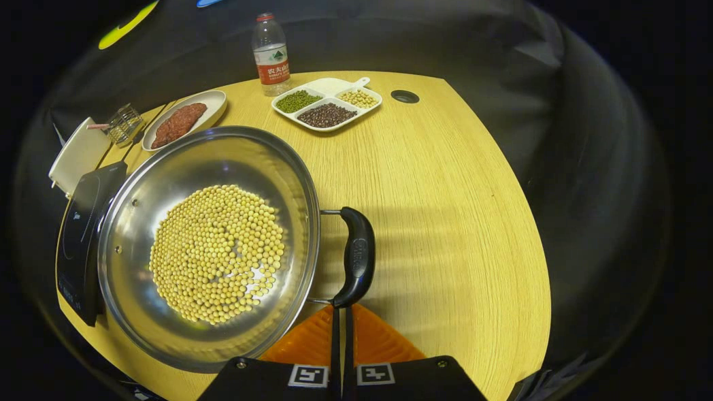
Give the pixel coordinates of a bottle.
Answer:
(271,55)

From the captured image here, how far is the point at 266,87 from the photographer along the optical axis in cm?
35.4

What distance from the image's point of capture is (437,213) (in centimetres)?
23.1

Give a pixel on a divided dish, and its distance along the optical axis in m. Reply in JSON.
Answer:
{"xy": [327, 104], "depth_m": 0.332}

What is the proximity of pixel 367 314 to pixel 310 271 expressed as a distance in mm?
48

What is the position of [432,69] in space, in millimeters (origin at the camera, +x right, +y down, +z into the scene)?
(202, -384, 441)

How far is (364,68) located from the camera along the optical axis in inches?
17.73

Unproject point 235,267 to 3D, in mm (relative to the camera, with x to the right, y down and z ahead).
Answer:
(-117, 72, 179)

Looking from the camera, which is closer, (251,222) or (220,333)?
(220,333)

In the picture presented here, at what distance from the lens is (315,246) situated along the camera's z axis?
13.6 cm

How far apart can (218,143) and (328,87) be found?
0.841ft

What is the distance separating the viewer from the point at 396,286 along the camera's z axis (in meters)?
0.18

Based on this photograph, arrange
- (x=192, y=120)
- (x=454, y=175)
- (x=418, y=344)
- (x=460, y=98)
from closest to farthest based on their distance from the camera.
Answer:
1. (x=418, y=344)
2. (x=454, y=175)
3. (x=192, y=120)
4. (x=460, y=98)

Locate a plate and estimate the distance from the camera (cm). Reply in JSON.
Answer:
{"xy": [184, 119], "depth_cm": 30.6}

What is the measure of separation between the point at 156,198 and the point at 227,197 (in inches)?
4.46

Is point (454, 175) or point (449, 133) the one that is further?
point (449, 133)

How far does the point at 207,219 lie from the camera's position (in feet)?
0.67

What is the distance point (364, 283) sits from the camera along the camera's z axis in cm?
11.7

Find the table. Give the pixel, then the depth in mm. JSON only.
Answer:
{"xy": [446, 225], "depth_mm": 223}

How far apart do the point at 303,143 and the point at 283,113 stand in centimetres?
8.3

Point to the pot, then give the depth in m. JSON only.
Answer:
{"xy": [211, 245], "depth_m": 0.188}

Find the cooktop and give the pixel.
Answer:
(80, 238)

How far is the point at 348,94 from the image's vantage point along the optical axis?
349 mm
